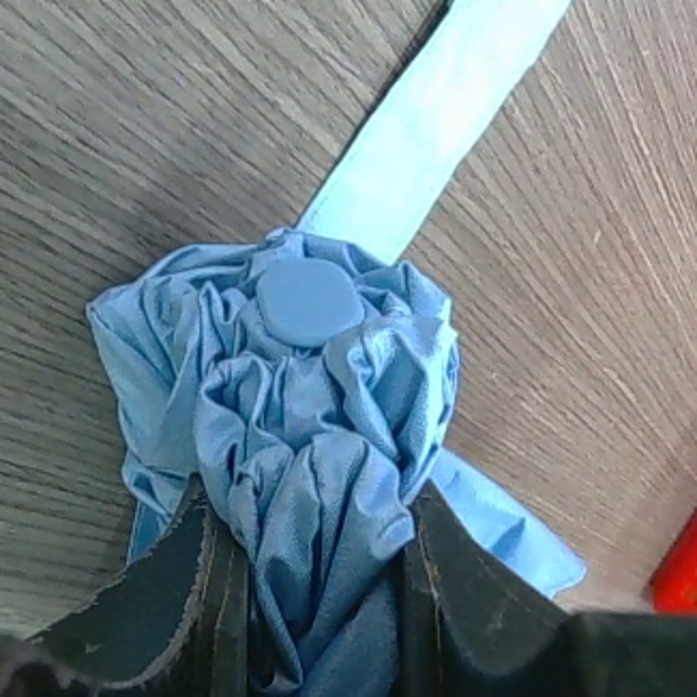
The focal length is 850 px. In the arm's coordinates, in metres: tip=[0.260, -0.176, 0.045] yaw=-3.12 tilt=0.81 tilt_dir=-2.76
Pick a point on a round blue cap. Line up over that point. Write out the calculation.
Round blue cap: pixel (307, 294)
Spot straight below the gripper: (213, 408)
Offset right in the image ≈ -0.005 m (measured in the arm's xy plane; from this camera angle, the point appears right of the landing spot)
Offset up in the image ≈ 0.041 m
Image right, in the arm's axes = (cos(yaw), sin(yaw)) = (cos(-3.12), sin(-3.12)) = (-1.000, -0.022)
Image up, in the arm's axes = (-sin(yaw), cos(yaw)) = (0.022, -1.000)
Move = offset right · image right + offset up · image up = -0.005 · (-1.000, -0.022) + 0.041 · (0.022, -1.000) = (0.006, -0.041) m
Target = tip + move = (0.260, -0.176) + (0.006, -0.041) = (0.266, -0.217) m
Distance to move = √(0.006² + (-0.041)²) = 0.041 m
Already lined up (within 0.02 m)? 0.041 ≥ 0.02, so no
